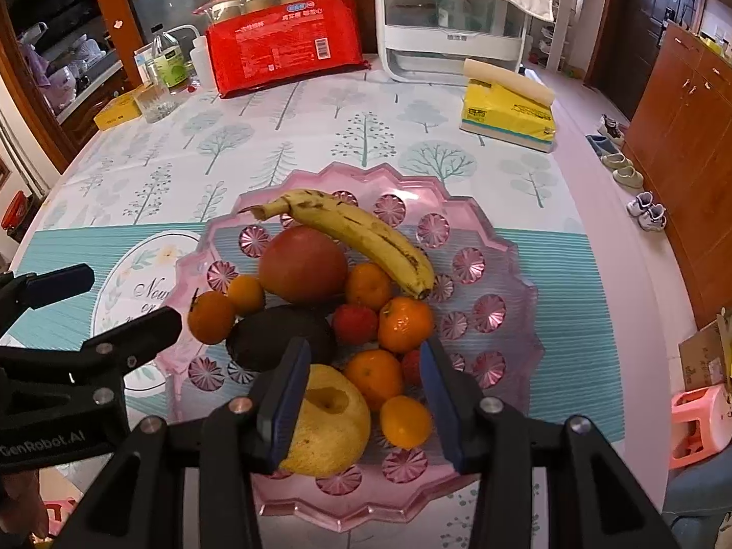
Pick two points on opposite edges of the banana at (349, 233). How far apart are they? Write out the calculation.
Real span ~ 12.8 cm
Opposite edges: (278, 198), (433, 275)
Apparent span = sqrt((433 - 278)**2 + (275 - 198)**2) = 173 px
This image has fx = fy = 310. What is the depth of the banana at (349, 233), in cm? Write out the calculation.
Distance = focal length * real span / apparent span = 310 * 12.8 / 173 = 22.9 cm
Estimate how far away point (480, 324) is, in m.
0.216
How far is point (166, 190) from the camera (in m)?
0.380
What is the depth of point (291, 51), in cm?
46.3
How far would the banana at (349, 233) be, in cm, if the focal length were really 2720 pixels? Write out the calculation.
Distance = focal length * real span / apparent span = 2720 * 12.8 / 173 = 201.2 cm
